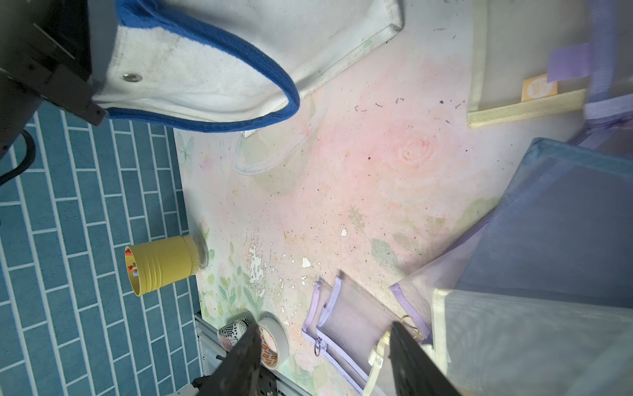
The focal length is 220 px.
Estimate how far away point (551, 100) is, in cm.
18.1
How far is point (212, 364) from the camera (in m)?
0.71
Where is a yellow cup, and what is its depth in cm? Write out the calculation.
Location: (165, 260)
Endpoints: (156, 240), (172, 282)
Span in the image = sqrt((172 - 156)**2 + (282 - 240)**2) = 45 px
Actual span ~ 10.6 cm
Depth = focal length * actual span / span in the image = 220 * 10.6 / 45 = 51.8 cm
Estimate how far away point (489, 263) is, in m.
0.20
